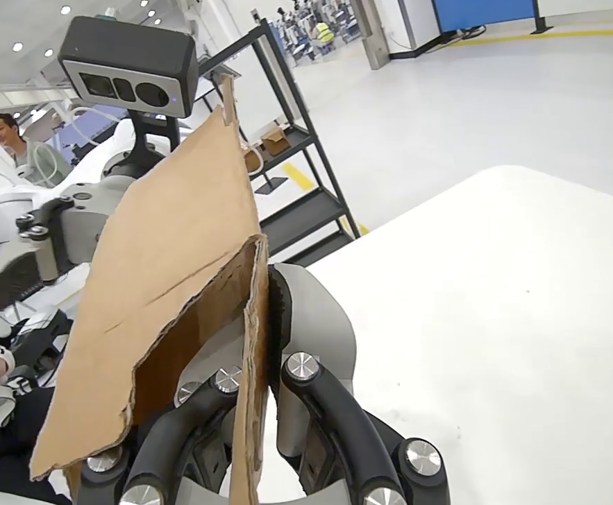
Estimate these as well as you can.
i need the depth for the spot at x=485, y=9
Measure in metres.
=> around 3.569m
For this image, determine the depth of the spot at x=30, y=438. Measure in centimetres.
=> around 85.3cm
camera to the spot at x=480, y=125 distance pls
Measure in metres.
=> around 2.379m
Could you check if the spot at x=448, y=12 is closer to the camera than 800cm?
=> yes
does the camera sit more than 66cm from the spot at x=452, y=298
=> no
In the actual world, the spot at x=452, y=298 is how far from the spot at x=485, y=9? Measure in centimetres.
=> around 430.0cm
